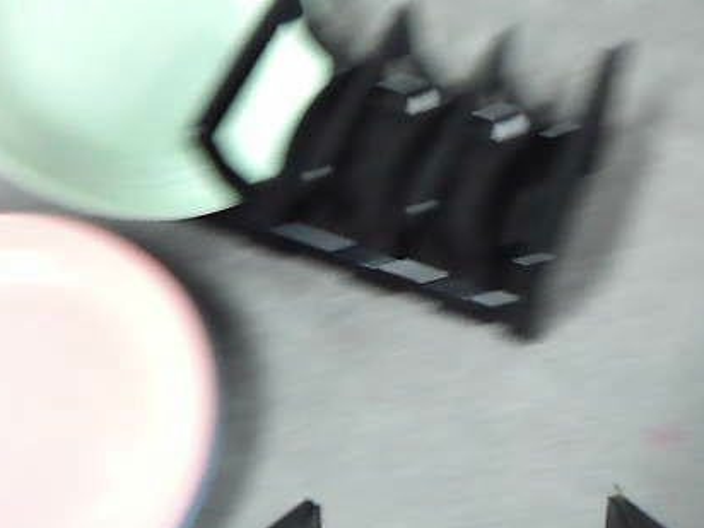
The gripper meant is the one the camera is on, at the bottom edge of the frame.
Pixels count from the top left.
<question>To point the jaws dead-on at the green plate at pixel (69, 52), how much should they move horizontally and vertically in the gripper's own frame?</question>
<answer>Go 17.2 cm left and 6.7 cm up.</answer>
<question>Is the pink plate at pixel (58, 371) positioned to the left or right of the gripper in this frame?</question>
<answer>Left, no doubt.</answer>
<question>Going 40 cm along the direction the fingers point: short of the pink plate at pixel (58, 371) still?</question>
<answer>Nope.</answer>
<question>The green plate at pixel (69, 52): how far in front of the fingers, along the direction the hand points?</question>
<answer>It's 25.9 cm.</answer>
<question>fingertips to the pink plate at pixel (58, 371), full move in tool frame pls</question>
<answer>The gripper should go 18.7 cm left, 7.2 cm down and 22.5 cm forward.</answer>
